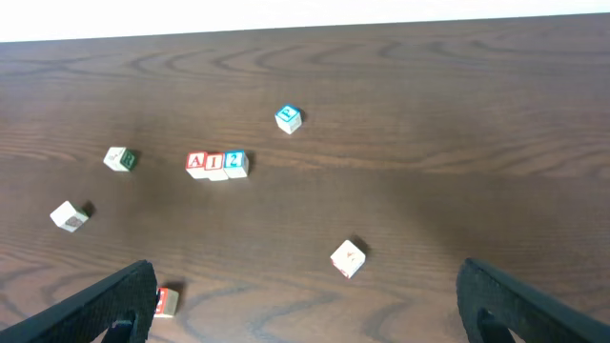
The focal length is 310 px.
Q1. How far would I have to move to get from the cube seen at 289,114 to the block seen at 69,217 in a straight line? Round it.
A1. 14 in

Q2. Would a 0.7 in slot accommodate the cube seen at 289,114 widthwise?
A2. no

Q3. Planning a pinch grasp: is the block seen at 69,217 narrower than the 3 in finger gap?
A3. yes

